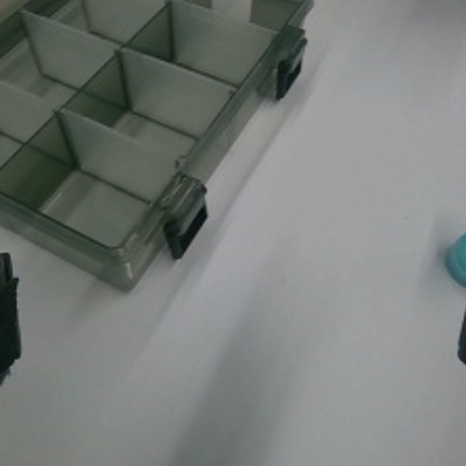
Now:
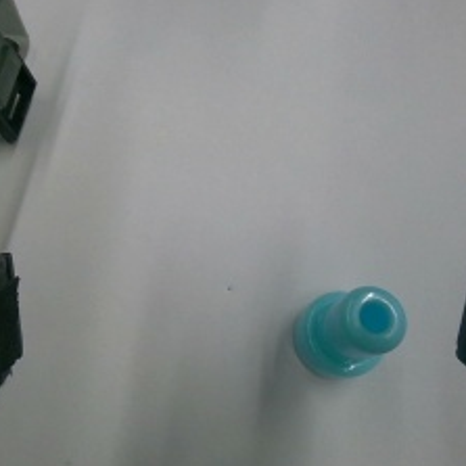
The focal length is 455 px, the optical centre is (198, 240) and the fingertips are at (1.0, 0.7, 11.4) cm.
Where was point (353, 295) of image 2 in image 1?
out of view
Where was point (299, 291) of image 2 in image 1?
[461, 224]
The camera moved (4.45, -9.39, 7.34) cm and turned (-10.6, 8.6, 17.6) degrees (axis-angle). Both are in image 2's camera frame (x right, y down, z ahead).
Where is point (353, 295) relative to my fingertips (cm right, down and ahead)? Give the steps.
Match in image 1: out of view, so can't triangulate
Estimated depth ≈ 11.8 cm
Right of the camera = (x - centre x) · depth / focal length = (353 - 198) · 11.8 / 455 = 4.0 cm
Down from the camera = (y - centre y) · depth / focal length = (295 - 240) · 11.8 / 455 = 1.4 cm
Offset = (right, down, depth) - fingertips = (4.0, 1.4, 11.8) - (1.0, 0.7, 11.4) = (3.0, 0.7, 0.4) cm
Between the fingers? maybe
